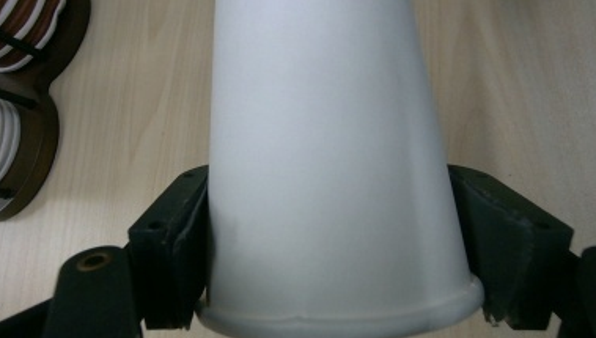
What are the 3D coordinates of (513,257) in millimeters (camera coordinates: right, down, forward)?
(43, 18, 68)

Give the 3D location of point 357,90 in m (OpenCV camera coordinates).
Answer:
(0.012, -0.016, 0.069)

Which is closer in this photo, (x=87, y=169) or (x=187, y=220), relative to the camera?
(x=187, y=220)

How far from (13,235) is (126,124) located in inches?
4.59

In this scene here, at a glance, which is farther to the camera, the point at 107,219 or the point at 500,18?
the point at 107,219

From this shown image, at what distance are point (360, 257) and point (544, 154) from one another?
0.116 m

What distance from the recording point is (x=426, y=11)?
0.544 ft

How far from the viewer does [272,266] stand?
0.217 feet

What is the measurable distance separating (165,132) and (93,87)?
82 mm

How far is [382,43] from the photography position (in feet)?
0.236

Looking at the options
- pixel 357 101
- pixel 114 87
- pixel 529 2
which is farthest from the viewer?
pixel 114 87

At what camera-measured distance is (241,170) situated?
7.2 centimetres

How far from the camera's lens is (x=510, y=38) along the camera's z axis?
0.149m

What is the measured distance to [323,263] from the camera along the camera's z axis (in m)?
0.064

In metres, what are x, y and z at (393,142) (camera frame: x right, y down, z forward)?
(0.020, -0.005, 0.069)

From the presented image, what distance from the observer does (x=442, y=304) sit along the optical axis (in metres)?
0.067

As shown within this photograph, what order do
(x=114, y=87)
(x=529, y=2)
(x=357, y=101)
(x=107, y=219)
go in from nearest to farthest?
1. (x=357, y=101)
2. (x=529, y=2)
3. (x=107, y=219)
4. (x=114, y=87)

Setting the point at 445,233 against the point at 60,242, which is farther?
the point at 60,242

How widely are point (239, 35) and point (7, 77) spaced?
284mm

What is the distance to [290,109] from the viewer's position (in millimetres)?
69

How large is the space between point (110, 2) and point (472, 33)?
25.4cm

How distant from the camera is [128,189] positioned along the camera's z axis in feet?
0.695

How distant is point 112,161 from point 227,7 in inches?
7.02
